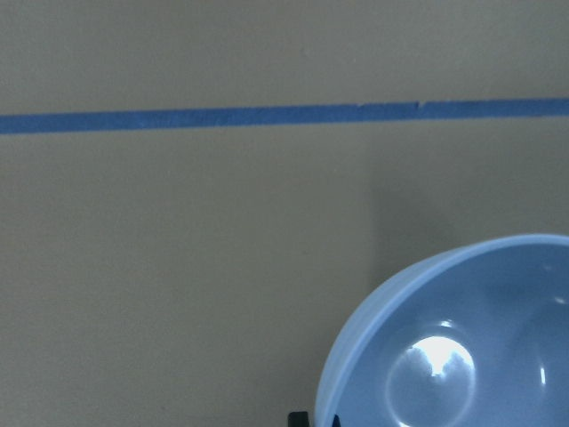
From the lens, the point at <25, 18> is about 211mm away.
The depth of the point at <450, 108> is 218mm.
By my estimate, the point at <182, 39> is 214mm from the camera.
The real-world distance between the point at <423, 92> and the point at <324, 196> is approximately 76mm.
